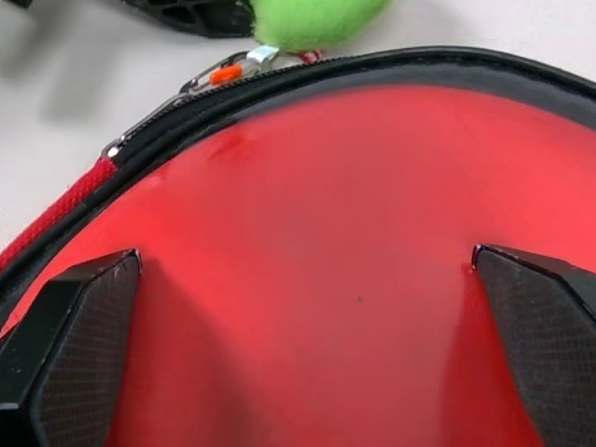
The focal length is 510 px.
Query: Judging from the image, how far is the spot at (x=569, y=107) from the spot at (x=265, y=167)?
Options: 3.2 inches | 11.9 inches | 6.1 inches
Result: 3.2 inches
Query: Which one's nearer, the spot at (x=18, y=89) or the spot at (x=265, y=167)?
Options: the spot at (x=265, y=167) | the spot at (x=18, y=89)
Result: the spot at (x=265, y=167)
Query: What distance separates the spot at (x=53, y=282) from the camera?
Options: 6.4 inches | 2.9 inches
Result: 2.9 inches
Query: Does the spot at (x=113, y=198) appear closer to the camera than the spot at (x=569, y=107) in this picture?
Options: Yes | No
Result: Yes
